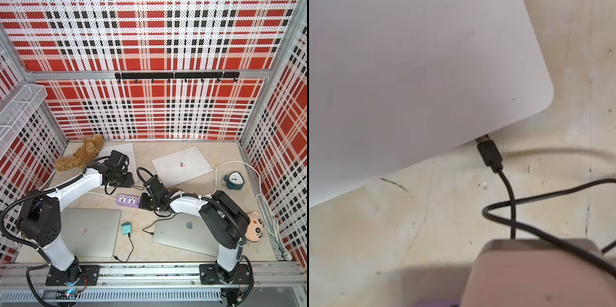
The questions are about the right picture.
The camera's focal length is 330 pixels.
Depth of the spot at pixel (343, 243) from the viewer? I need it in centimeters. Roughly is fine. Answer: 19 centimeters
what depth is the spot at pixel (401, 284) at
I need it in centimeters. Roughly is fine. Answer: 19 centimeters
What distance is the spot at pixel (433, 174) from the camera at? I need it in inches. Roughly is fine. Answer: 7 inches
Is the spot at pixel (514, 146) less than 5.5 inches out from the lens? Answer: no
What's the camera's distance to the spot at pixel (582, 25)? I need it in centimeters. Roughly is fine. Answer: 17 centimeters
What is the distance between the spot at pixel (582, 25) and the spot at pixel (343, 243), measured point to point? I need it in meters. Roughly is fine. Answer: 0.17 meters
